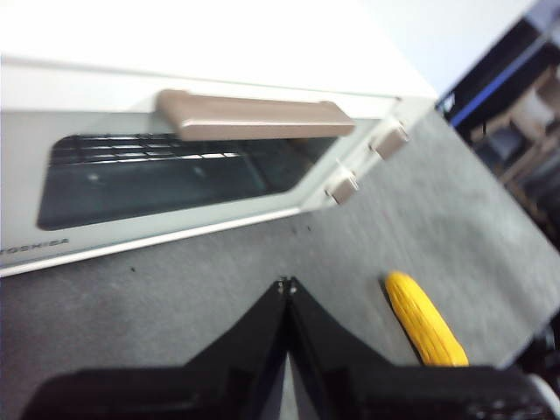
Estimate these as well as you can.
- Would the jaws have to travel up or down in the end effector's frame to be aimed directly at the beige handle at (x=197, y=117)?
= up
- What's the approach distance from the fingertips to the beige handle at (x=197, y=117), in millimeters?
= 90
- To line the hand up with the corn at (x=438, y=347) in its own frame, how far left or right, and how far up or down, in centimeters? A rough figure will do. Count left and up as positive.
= [-16, -22]
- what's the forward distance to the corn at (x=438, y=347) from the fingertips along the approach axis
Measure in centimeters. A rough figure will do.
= 25
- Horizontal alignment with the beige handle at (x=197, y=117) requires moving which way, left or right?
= left
